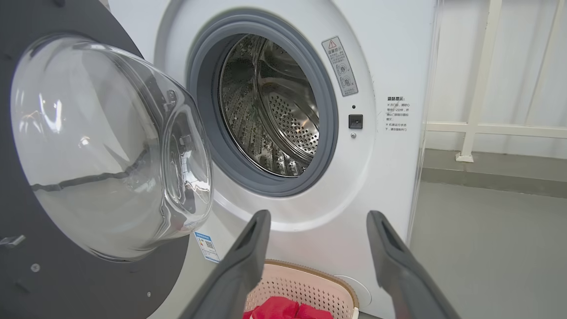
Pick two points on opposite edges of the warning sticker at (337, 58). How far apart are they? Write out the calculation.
Physical span ~ 8.1 cm
Edge pixels: (329, 38), (352, 94)
Span in the image = sqrt((352 - 329)**2 + (94 - 38)**2) = 61 px
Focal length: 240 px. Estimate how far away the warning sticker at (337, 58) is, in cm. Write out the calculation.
Depth = focal length * physical span / span in the image = 240 * 8.1 / 61 = 31.9 cm
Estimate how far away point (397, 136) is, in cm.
33.5
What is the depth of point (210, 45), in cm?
41.4
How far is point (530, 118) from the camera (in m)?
0.904
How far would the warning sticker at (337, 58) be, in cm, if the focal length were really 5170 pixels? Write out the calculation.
Depth = focal length * physical span / span in the image = 5170 * 8.1 / 61 = 686.5 cm
